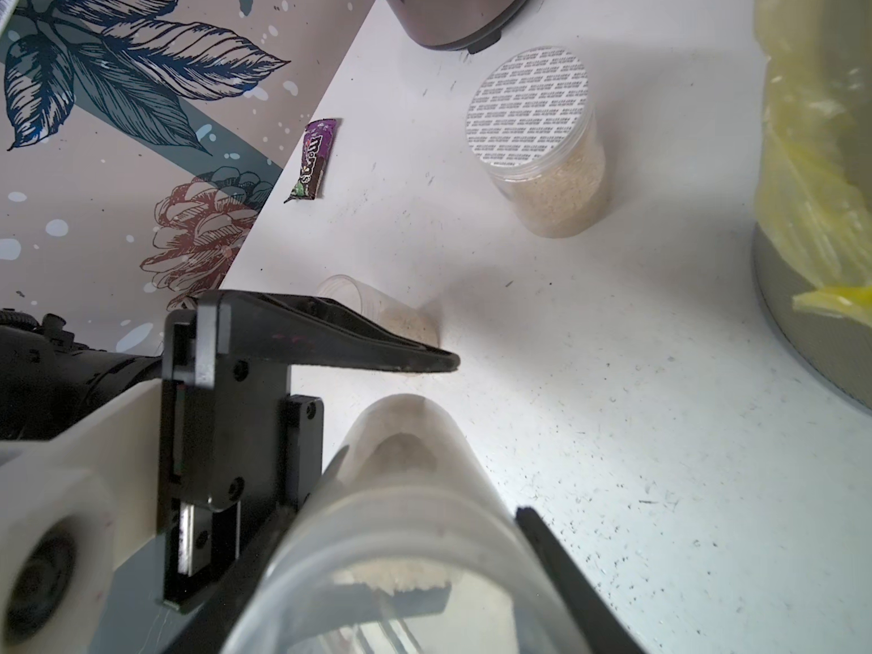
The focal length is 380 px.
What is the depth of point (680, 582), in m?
0.25
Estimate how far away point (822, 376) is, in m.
0.24
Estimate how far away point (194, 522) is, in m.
0.14
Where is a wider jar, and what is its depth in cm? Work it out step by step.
Location: (533, 137)
Endpoints: (478, 158), (597, 132)
Span in pixels = √((597 − 478)² + (158 − 132)²) = 122 px
Actual span ≈ 7.9 cm
Distance from the camera = focal length × actual span / span in pixels = 380 × 7.9 / 122 = 24.6 cm
